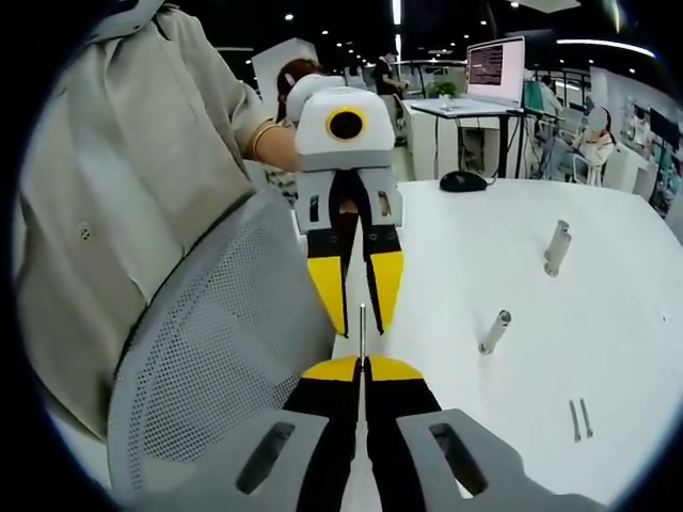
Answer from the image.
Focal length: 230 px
<question>For this image, determine the depth of pixel 219,110. (in inches)</question>
<answer>It's about 9 inches away.</answer>
<question>From where the camera sits, does pixel 326,169 lie nearer than pixel 263,331?</question>
<answer>yes</answer>
<question>What's the camera depth reading for pixel 537,264? (in inches)</question>
<answer>The depth is 10 inches.</answer>
<question>Range to pixel 492,380? (in inches)</question>
<answer>Estimated at 7 inches.</answer>
<question>Is pixel 487,169 or is pixel 191,107 the farther one from the camera?</question>
<answer>pixel 487,169</answer>
